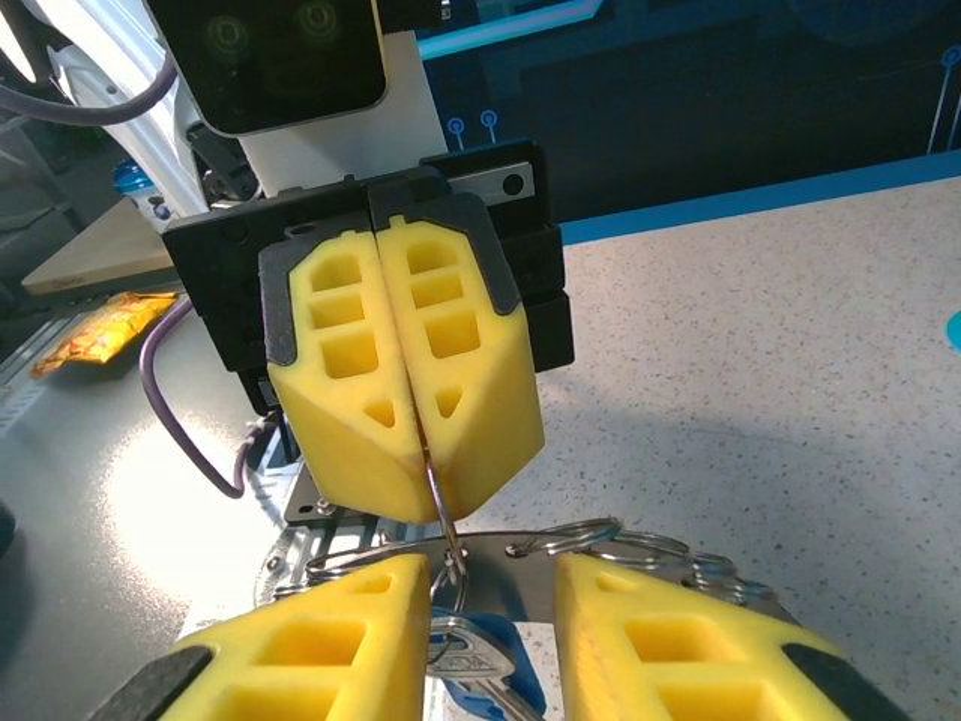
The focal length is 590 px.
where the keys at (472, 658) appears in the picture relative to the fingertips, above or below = Below
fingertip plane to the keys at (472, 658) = 0.4 inches
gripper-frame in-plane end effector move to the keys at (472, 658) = Left by 0.1 inches, down by 1.2 inches
